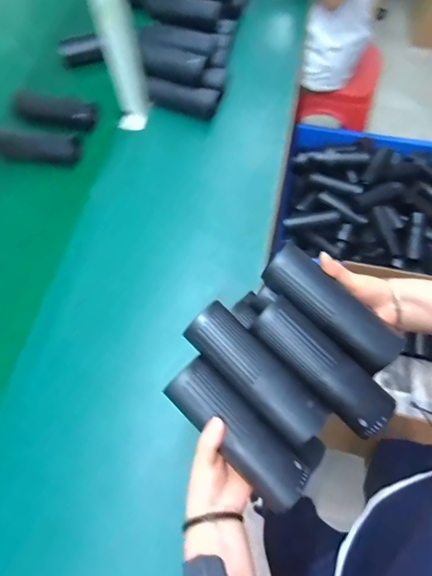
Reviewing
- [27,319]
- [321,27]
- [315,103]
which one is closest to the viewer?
[27,319]

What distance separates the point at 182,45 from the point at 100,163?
1.075 feet

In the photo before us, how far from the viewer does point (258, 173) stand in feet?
2.72

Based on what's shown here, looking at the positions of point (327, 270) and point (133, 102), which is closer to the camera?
point (327, 270)

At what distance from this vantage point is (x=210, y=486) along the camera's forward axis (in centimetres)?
38.2

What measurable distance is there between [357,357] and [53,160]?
2.211 ft

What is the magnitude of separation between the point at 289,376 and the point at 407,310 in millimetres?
161

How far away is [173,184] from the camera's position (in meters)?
0.92

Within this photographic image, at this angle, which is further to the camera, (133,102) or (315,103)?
(315,103)

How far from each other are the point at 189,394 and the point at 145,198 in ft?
2.23

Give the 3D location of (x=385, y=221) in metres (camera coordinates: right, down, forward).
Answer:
(0.533, -0.207, 1.137)

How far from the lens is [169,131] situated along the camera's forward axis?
857 millimetres

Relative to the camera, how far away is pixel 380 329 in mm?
399

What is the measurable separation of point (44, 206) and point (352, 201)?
880 millimetres

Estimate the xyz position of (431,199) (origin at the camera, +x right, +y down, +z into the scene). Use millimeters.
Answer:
(726, -296, 1206)

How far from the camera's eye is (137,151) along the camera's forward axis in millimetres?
888

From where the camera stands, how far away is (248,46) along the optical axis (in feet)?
3.01

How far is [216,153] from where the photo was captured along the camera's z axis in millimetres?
870

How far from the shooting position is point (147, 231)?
97.2 centimetres

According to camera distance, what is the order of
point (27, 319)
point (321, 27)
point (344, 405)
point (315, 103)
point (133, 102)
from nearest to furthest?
point (344, 405)
point (133, 102)
point (27, 319)
point (321, 27)
point (315, 103)

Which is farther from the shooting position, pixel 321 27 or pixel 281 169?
pixel 321 27

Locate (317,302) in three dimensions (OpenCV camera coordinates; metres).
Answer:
(0.109, 0.015, 0.396)

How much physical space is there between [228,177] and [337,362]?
61.2cm
